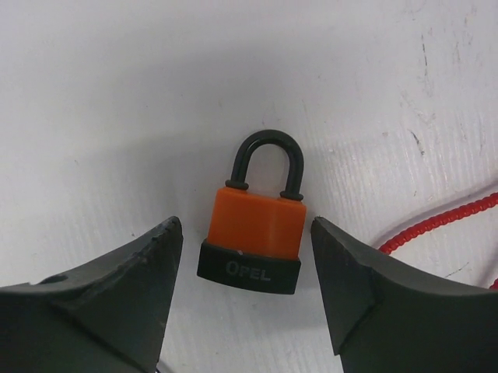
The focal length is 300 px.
Q1. Longest side of the orange padlock — how long? No need to be exact. Tell me briefly.
A1. 3 inches or so.

Q2. Estimate depth: the orange padlock. No need to be exact. Tell me briefly.
A2. Somewhere near 5 inches.

